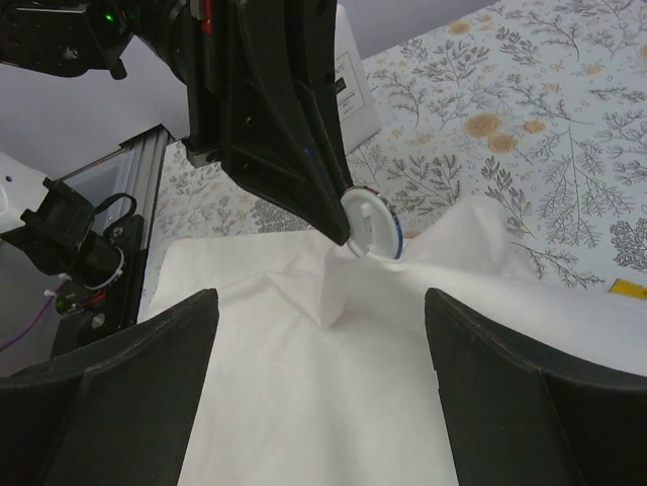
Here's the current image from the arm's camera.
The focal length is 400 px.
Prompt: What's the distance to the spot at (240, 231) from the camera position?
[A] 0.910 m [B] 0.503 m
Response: B

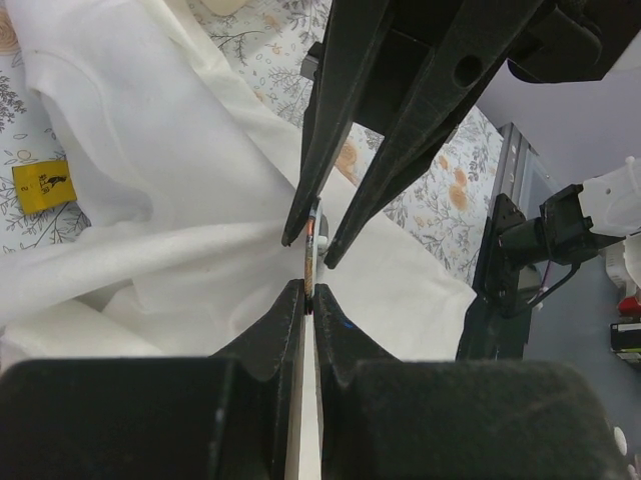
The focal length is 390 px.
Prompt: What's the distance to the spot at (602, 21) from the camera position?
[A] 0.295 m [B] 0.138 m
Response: B

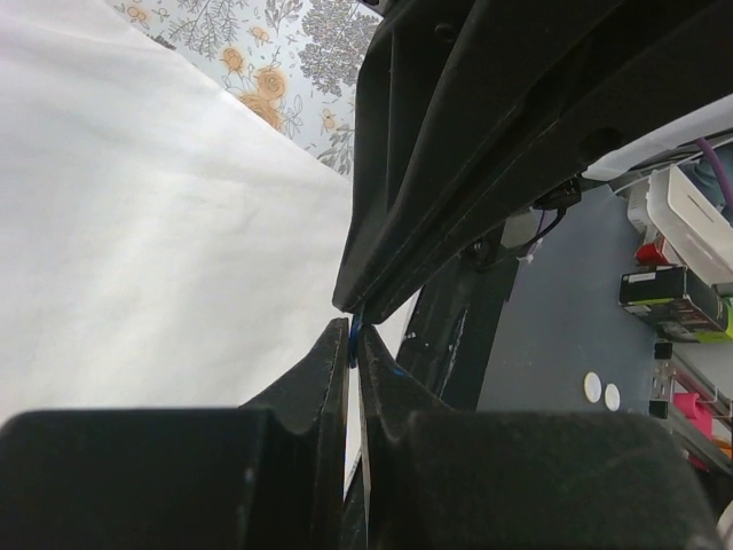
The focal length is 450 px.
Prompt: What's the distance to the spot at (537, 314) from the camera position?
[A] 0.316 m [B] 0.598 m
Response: B

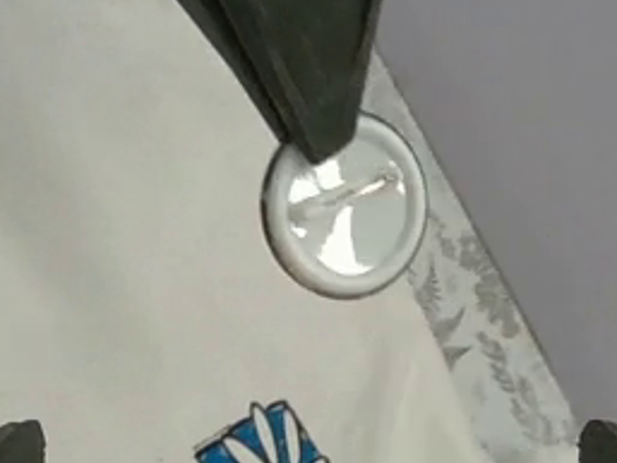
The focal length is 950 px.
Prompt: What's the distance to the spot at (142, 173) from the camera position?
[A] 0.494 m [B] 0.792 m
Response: A

